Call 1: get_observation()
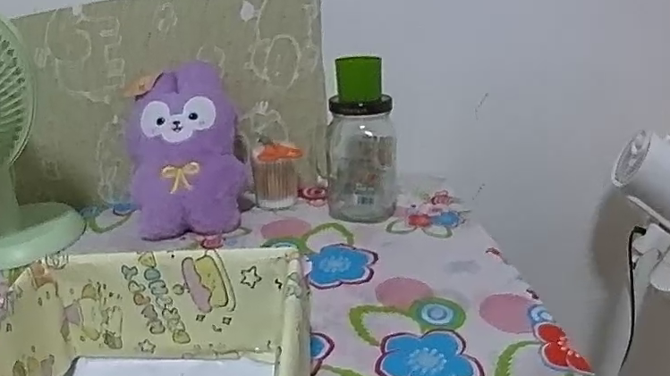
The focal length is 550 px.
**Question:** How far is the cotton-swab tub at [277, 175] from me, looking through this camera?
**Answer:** 66.5cm

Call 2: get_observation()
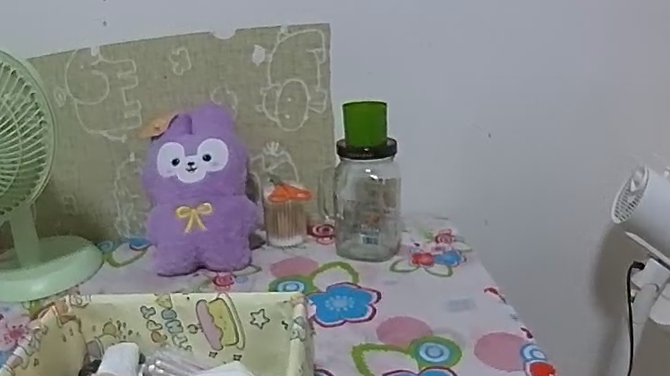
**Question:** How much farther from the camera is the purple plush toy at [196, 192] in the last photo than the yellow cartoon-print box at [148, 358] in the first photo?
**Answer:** 24.8cm

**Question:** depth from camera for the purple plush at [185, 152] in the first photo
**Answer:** 61.1cm

